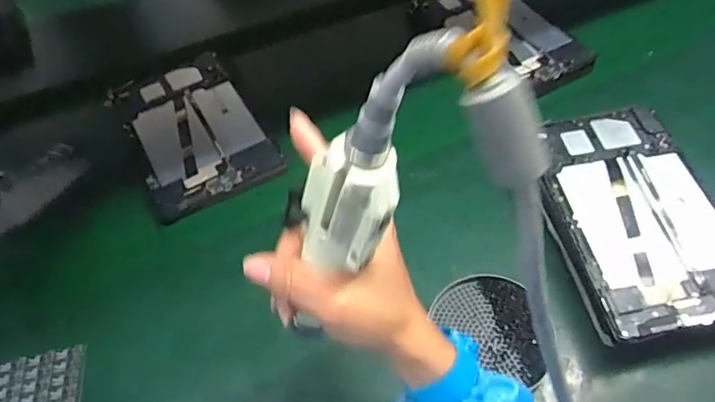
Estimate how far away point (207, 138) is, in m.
0.65
